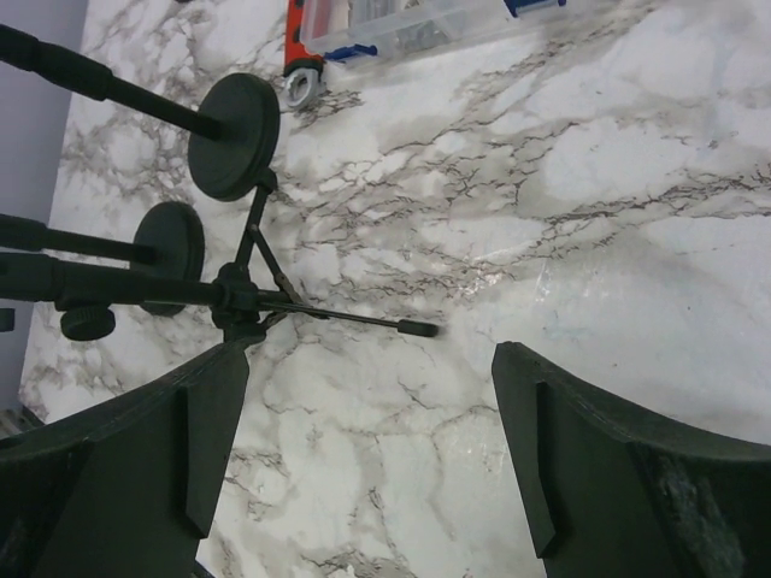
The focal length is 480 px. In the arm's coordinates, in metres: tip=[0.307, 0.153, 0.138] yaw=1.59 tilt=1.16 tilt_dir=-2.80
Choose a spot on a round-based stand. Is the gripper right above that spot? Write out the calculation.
Round-based stand: at (242, 101)
Where the gripper would land: (516, 362)
Gap right in the picture ≈ -0.208 m
Gap up in the picture ≈ 0.215 m
Picture right, in the arm's axes = (cos(yaw), sin(yaw)) = (cos(1.59), sin(1.59)) = (-0.019, 1.000)
Picture up, in the arm's axes = (-sin(yaw), cos(yaw)) = (-1.000, -0.019)
Move = gap right · picture right + gap up · picture up = -0.208 · (-0.019, 1.000) + 0.215 · (-1.000, -0.019) = (-0.211, -0.212) m
Target = tip + move = (0.307, 0.153) + (-0.211, -0.212) = (0.096, -0.059) m
Length of the move = √((-0.211)² + (-0.212)²) = 0.299 m
Lined up (within 0.02 m)? 0.299 ≥ 0.02, so no
